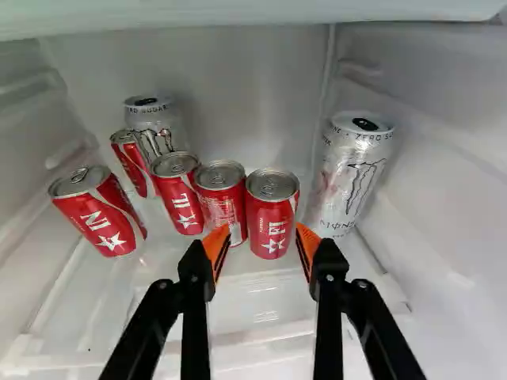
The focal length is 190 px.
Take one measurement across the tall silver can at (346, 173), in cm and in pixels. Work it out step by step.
Actual span ≈ 6.4 cm
Edge pixels: (315, 158), (373, 187)
Span in the image = √((373 − 315)² + (187 − 158)²) = 65 px
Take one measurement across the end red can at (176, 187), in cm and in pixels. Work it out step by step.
Actual span ≈ 10.4 cm
Edge pixels: (173, 152), (180, 233)
Span in the image = √((180 − 173)² + (233 − 152)²) = 81 px
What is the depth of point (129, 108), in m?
0.210
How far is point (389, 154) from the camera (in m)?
0.170
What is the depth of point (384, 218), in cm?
21.8
